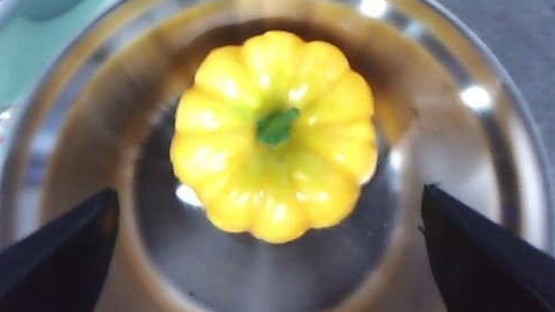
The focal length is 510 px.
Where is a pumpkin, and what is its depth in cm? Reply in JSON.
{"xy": [274, 135], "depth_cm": 17.4}
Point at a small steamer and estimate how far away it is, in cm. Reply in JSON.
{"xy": [464, 106], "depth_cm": 15.1}
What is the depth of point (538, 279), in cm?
8.0
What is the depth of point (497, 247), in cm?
9.0
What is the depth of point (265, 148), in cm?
17.5
